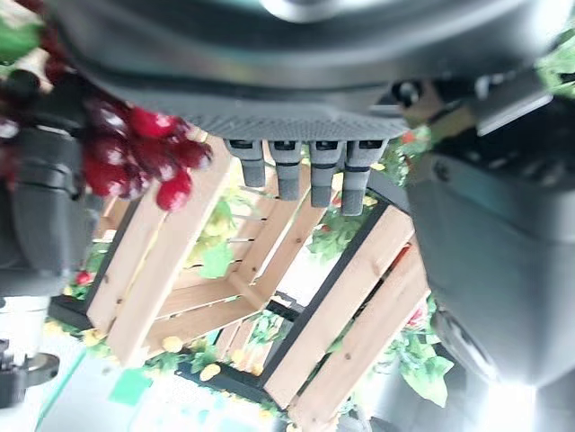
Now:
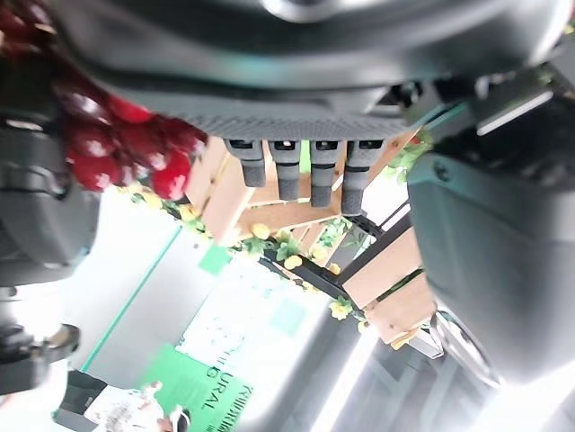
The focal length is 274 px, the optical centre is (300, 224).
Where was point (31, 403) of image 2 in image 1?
out of view
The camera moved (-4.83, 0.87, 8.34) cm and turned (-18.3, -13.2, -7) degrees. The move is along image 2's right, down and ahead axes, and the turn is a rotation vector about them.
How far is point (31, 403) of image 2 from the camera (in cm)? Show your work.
Match in image 1: out of view, so can't triangulate
Estimated depth ≈ 16.7 cm
